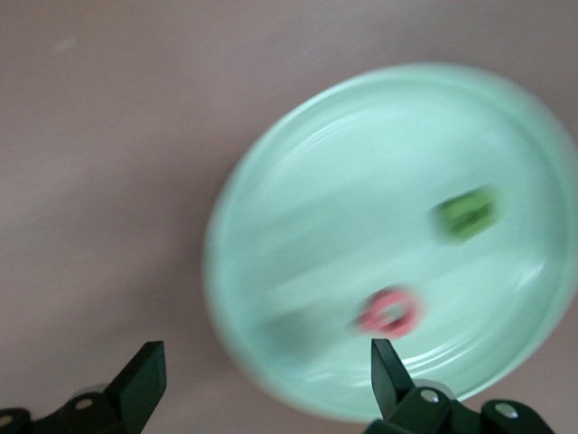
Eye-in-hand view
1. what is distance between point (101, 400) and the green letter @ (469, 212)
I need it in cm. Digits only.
19.3
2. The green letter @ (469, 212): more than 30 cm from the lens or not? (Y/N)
N
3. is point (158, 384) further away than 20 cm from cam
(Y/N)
N
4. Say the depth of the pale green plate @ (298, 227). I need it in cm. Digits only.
19.8
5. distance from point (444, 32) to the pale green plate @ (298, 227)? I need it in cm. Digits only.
12.7
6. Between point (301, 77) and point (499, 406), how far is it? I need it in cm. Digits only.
16.0
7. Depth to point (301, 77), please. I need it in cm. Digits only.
18.1
